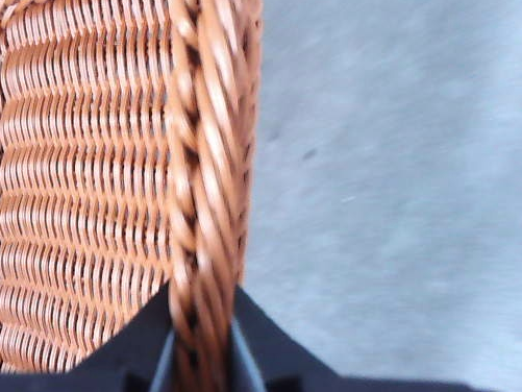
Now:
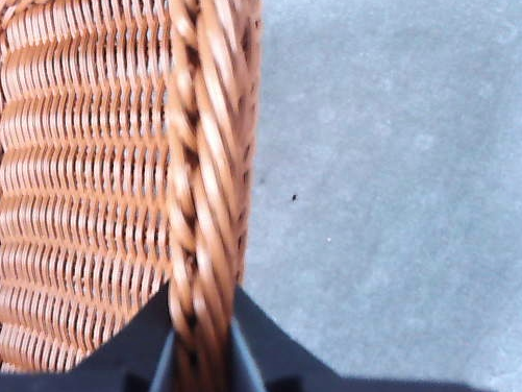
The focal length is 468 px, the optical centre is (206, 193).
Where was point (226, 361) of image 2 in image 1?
on the gripper
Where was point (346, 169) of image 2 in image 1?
[369, 122]
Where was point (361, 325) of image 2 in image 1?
[382, 293]
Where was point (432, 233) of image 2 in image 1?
[465, 192]
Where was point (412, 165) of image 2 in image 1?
[444, 117]
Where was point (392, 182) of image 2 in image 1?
[421, 137]
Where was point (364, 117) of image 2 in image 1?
[391, 62]
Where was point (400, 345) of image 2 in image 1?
[425, 314]
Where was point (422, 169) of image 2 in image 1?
[455, 121]
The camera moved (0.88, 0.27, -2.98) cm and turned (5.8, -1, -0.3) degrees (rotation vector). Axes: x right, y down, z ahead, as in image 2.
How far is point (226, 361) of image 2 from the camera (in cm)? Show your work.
In image 1: it moves with the camera, so can't triangulate
Depth by eye ~ 9.6 cm
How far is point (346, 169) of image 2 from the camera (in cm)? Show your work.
In image 1: (369, 122)
Lens distortion: small
With the camera's turn undone = (369, 122) rotated by (-5.8, 1, 0.3) degrees = (377, 170)
Shift in x = 377 - 346 = 31 px
Pixels from centre = 377 - 206 = 171 px
Depth = (focal length * move right - pixels from centre * move ahead) / shift = (468 * 0.88 - 171 * (-2.98)) / 31 = (411.84 - (-509.58)) / 31 = 921.42 / 31 = 29.7 cm
